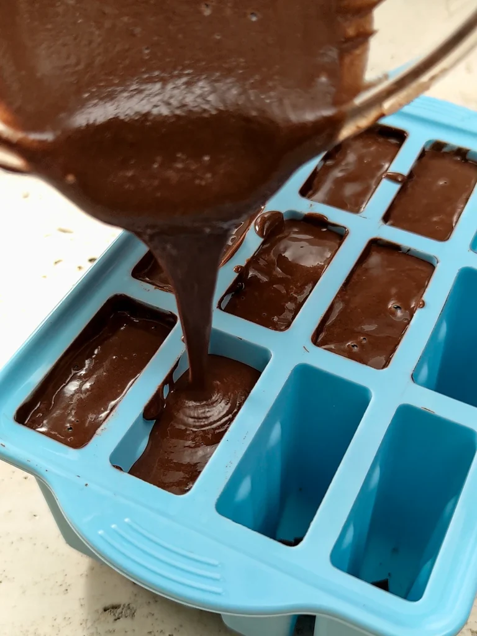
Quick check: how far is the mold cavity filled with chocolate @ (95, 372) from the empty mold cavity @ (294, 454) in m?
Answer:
0.08 meters
